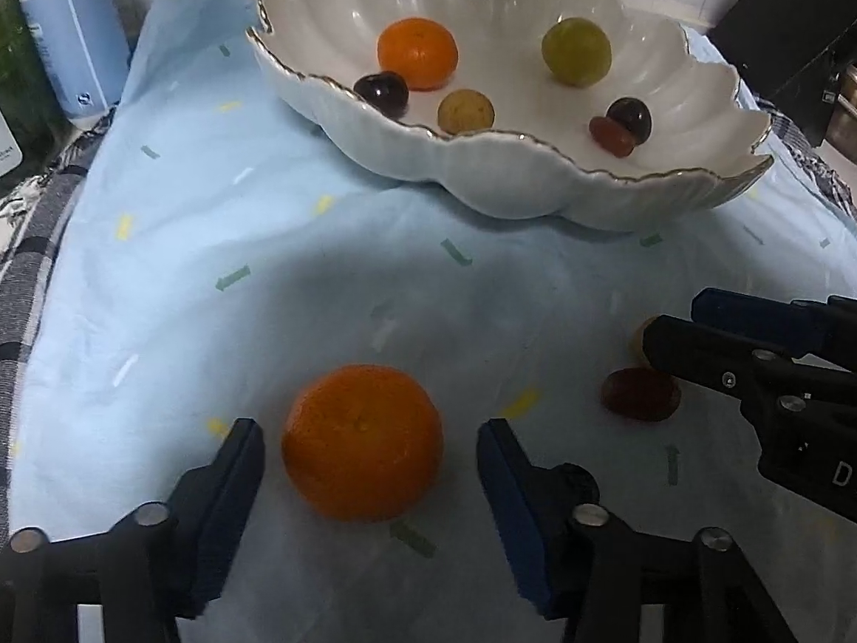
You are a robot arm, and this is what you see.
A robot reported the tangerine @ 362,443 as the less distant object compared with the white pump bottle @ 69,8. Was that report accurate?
yes

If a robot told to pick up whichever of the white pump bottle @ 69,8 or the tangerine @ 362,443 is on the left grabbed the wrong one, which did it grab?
the tangerine

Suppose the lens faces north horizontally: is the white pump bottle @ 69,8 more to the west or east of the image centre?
west

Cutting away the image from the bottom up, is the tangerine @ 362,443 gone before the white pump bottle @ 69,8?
yes

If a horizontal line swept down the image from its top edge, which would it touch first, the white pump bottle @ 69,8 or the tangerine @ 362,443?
the white pump bottle

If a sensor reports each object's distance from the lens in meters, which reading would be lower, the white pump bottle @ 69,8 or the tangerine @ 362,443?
the tangerine

